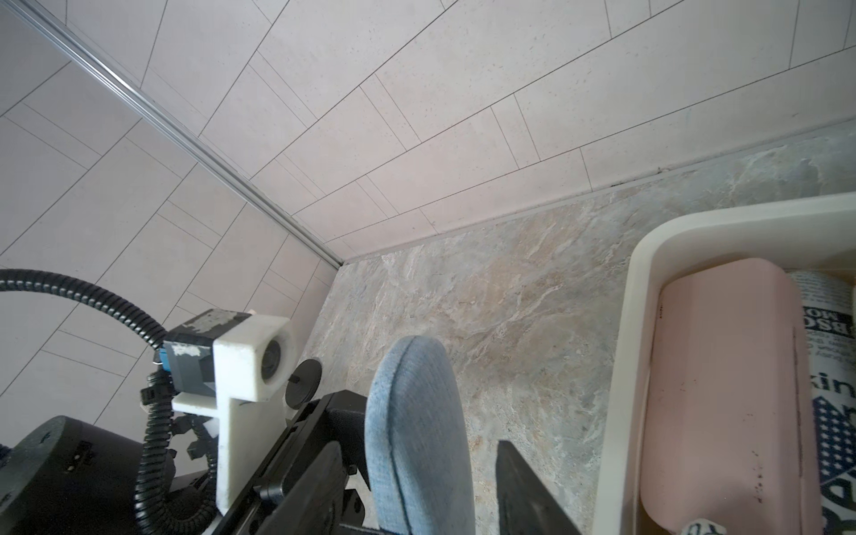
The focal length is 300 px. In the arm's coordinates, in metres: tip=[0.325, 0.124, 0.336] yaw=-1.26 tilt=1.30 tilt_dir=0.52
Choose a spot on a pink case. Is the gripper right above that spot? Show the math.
Pink case: at (729, 455)
Going straight down, the gripper lands at: (416, 455)
Error right in the picture ≈ 0.092 m
Error up in the picture ≈ 0.022 m
Picture right, in the arm's axes = (cos(yaw), sin(yaw)) = (cos(-1.26), sin(-1.26)) = (0.306, -0.952)
Picture up, in the arm's axes = (-sin(yaw), cos(yaw)) = (0.952, 0.306)
Move = error right × picture right + error up × picture up = 0.092 × (0.306, -0.952) + 0.022 × (0.952, 0.306) = (0.049, -0.081) m
Target = tip + move = (0.325, 0.124) + (0.049, -0.081) = (0.374, 0.043) m
Length of the move = √(0.049² + (-0.081)²) = 0.095 m
Lined up (within 0.02 m)? 0.095 ≥ 0.02, so no
